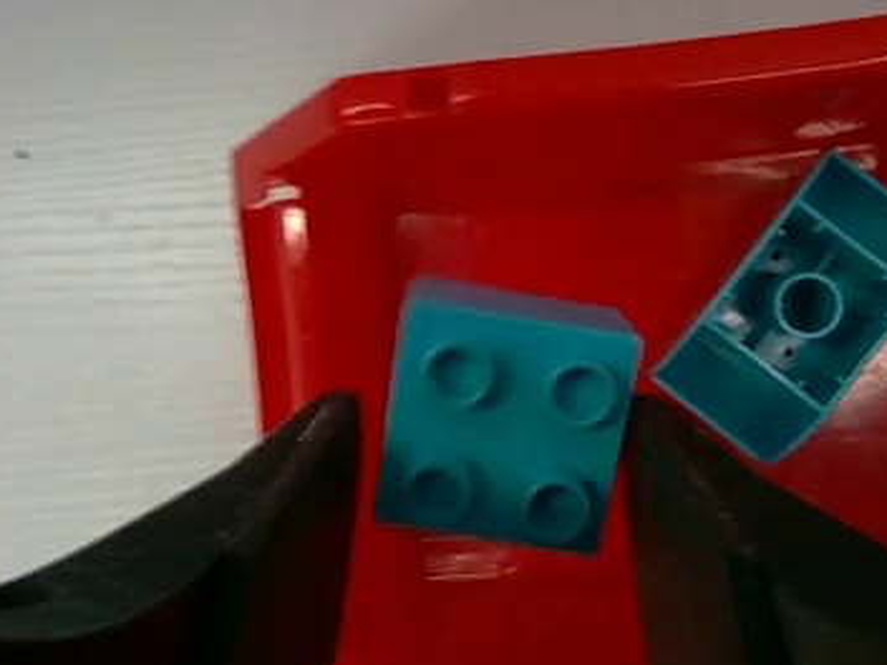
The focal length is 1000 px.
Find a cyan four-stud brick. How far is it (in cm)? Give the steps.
Location: (507, 416)
Edge pixels: (389, 398), (620, 437)
Size in the image = √((620 − 389)² + (437 − 398)²) = 234 px
True size ≈ 3.1 cm
Depth = focal length × true size / size in the image = 1000 × 3.1 / 234 = 13.2 cm
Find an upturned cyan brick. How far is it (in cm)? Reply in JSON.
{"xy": [800, 306], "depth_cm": 19.9}
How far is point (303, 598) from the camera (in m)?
0.11
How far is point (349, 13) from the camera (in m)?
0.26
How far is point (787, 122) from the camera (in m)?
0.19
